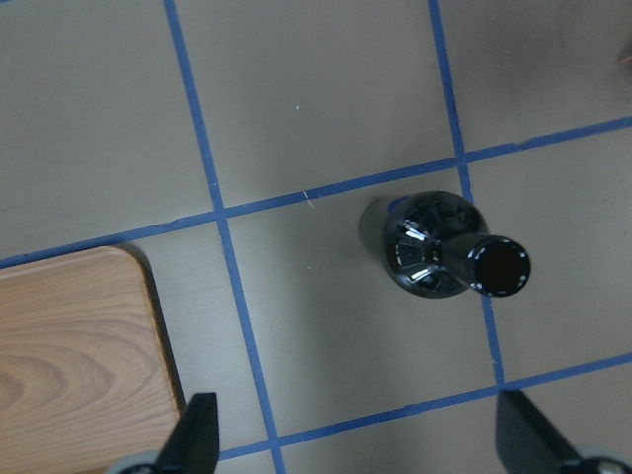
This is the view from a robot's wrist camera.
between the wine bottle at (449, 259) and the surface at (265, 123) which is further from camera
The more distant is the surface at (265, 123).
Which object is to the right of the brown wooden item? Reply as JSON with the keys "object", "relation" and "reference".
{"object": "dark bottle", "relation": "to the right of", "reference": "brown wooden item"}
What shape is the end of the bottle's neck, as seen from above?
Round
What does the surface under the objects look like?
It is a flat grey surface divided into a grid by blue lines.
Along the viewing direction, how far away is the tray at (69, 356)? A rough figure will do.
Somewhere near 45 cm.
